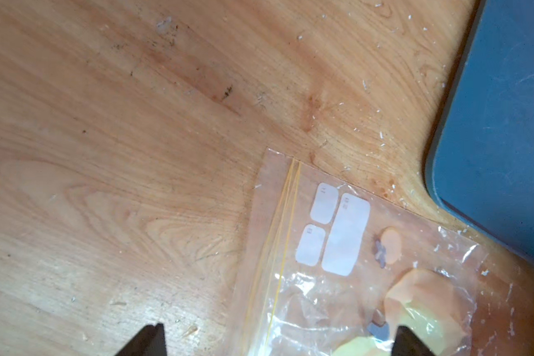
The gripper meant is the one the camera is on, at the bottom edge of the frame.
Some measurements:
the blue tray at [501, 166] lateral side vs the fingertips - right
the blue tray at [501, 166] forward separation from fingertips along the gripper's pointing direction - 19.0 centimetres
